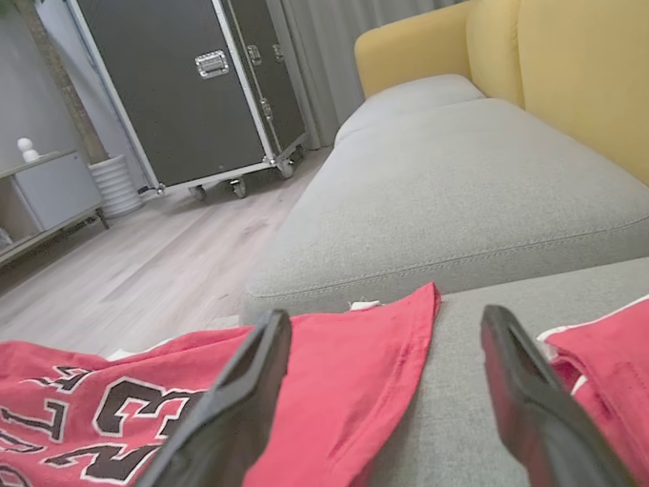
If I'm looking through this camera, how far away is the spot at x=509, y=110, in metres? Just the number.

1.137

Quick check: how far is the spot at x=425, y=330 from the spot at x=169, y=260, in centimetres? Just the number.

184.9

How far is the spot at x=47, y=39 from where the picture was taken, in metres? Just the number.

3.074

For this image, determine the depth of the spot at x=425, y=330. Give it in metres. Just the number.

0.318

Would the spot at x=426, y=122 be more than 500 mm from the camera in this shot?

Yes.

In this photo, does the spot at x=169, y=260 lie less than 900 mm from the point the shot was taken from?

No.

